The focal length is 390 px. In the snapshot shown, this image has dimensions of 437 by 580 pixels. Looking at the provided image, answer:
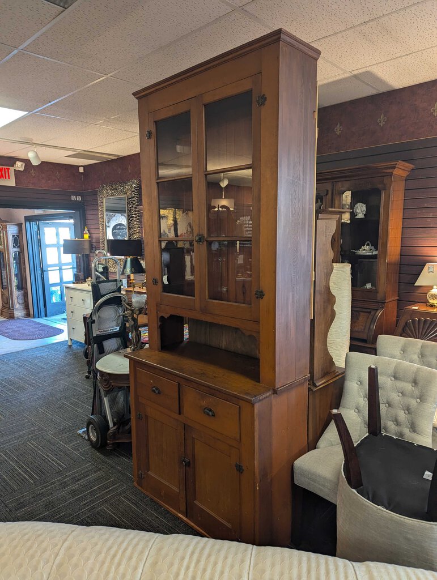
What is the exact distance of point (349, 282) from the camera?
87.4 inches

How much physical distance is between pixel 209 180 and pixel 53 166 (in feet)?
18.5

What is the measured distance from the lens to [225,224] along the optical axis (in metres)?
1.91

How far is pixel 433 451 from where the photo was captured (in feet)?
5.50

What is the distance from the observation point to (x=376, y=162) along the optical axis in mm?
3670

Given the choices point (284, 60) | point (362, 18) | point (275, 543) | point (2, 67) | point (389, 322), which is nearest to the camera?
point (284, 60)

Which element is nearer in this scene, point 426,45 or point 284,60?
point 284,60

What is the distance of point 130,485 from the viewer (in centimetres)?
259

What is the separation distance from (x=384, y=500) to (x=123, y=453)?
210cm

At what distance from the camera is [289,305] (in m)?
1.80

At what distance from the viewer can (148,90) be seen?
7.03ft

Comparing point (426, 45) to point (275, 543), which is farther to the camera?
point (426, 45)

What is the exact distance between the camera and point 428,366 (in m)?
2.13

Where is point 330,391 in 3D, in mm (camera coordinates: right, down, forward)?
(618, 557, 2170)

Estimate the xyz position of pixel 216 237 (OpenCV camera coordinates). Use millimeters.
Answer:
(-11, -258, 1936)

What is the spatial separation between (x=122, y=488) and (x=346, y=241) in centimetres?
291

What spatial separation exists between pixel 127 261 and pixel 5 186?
8.05ft

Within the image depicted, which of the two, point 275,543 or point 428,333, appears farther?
point 428,333

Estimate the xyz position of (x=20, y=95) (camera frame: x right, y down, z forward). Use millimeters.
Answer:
(-1753, -1726, 3490)

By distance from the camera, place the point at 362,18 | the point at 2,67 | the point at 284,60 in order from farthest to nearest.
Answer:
the point at 2,67 → the point at 362,18 → the point at 284,60

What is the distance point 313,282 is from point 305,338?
278 mm

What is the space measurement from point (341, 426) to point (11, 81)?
3522mm

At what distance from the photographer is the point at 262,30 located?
2.47 metres
